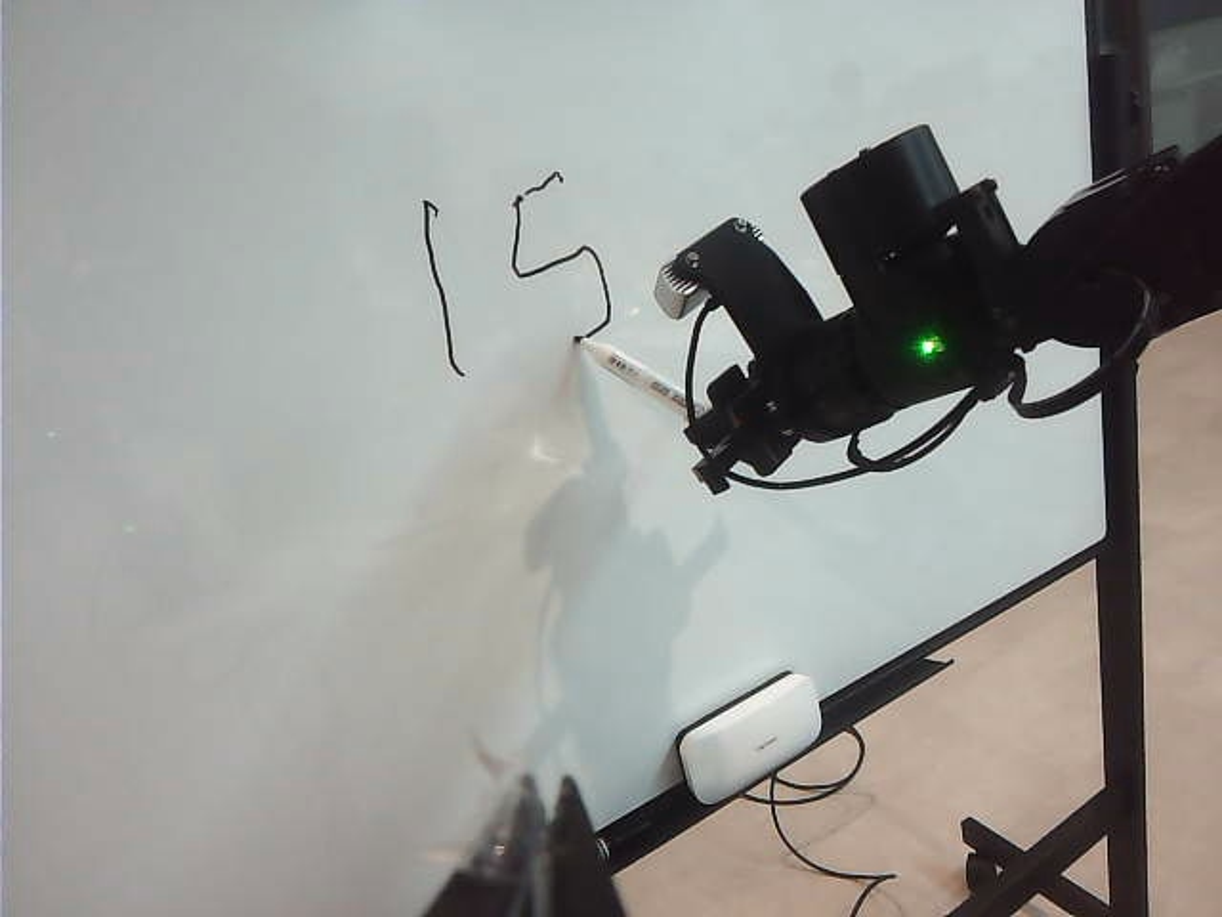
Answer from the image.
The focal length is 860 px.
From end to end, how long is the white eraser @ <751, 736>?
A) 8.6cm
B) 12.8cm
B)

Check whether the white eraser @ <751, 736> measures more than 4cm from side to side.
A) No
B) Yes
B)

Tell me how far into the scene the white eraser @ <751, 736> sits, measured from the camera.
A) 68.7cm
B) 135.4cm
A)

Along the viewing direction, how far away is the marker pen @ <640, 381>?
A) 60.1cm
B) 421.4cm
C) 220.2cm
D) 115.0cm
A)

Straight-line distance, the white eraser @ <751, 736> to the marker pen @ <640, 381>?
A) 30.0cm
B) 16.0cm
C) 56.2cm
D) 105.2cm
A)

